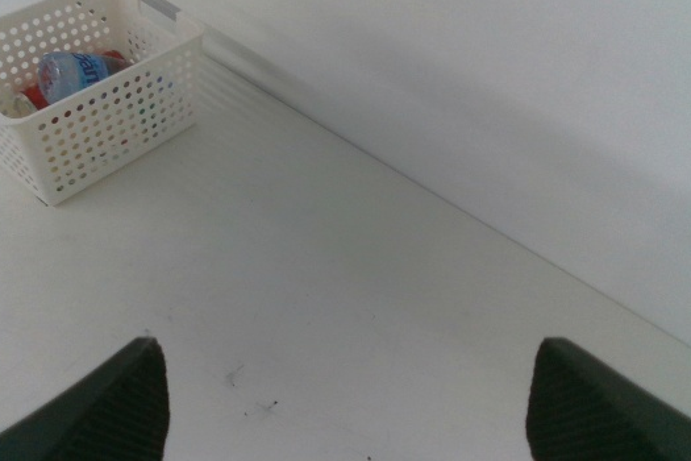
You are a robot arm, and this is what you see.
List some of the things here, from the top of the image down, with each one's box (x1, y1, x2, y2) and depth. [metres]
1. clear plastic bottle: [38, 51, 129, 104]; 0.686 m
2. red can: [21, 84, 49, 109]; 0.756 m

